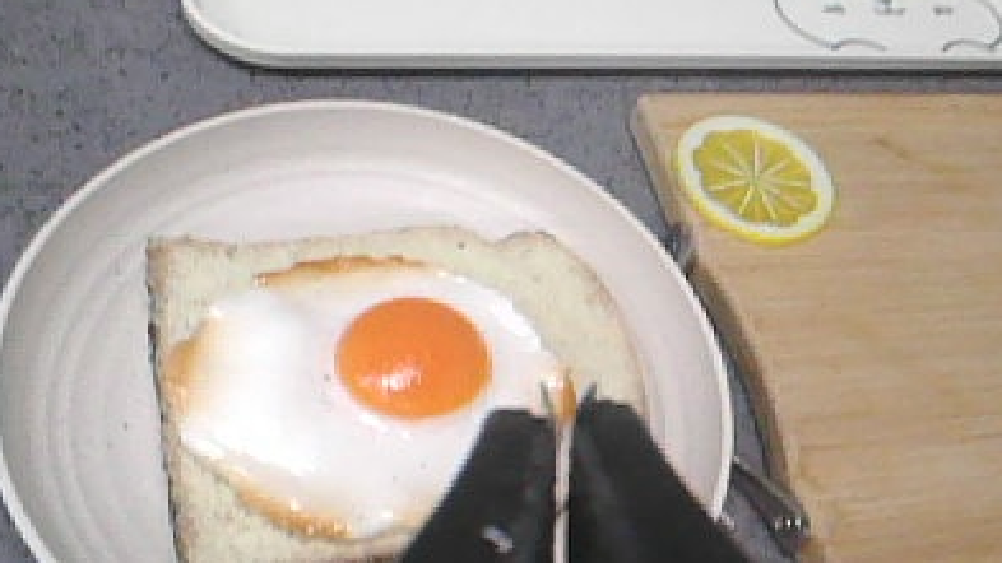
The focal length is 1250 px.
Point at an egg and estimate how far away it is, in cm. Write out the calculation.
Pixel: (337, 385)
Edges: (228, 480), (483, 285)
Size in the image = √((483 - 228)² + (480 - 285)²) = 321 px
Physical size ≈ 9.1 cm
Distance = focal length × physical size / size in the image = 1250 × 9.1 / 321 = 35.4 cm
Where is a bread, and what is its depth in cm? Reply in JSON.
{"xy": [235, 556], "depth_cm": 30.1}
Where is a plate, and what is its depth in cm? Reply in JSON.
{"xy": [286, 169], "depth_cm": 39.4}
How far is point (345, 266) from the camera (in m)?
0.358
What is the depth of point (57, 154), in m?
0.391
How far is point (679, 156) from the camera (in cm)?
43.4
